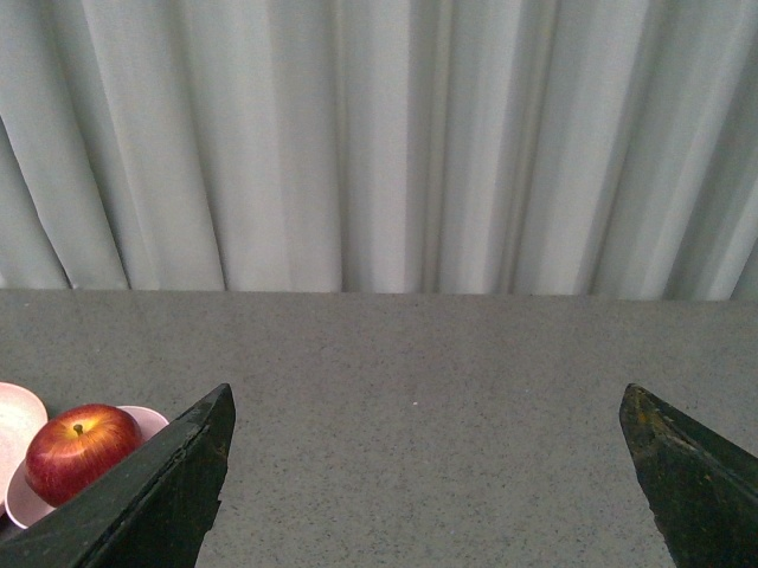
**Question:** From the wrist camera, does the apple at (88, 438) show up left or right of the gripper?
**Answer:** left

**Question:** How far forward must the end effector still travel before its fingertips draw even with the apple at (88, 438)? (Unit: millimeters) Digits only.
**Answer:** 176

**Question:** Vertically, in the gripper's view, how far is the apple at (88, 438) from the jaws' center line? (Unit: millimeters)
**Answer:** down 208

